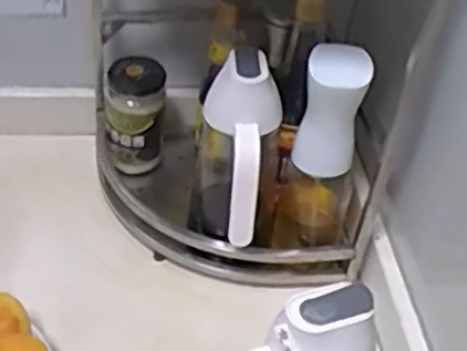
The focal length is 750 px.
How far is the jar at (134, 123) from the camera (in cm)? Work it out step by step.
Edges: (136, 55), (132, 176)
True size ≈ 12.7 cm
Size in the image = √((136 - 132)² + (176 - 55)²) = 121 px
Distance from the camera = focal length · true size / size in the image = 750 · 12.7 / 121 = 78.7 cm
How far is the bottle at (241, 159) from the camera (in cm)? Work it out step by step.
Edges: (249, 45), (227, 241)
True size ≈ 17.3 cm
Size in the image = √((249 - 227)² + (241 - 45)²) = 197 px
Distance from the camera = focal length · true size / size in the image = 750 · 17.3 / 197 = 65.9 cm
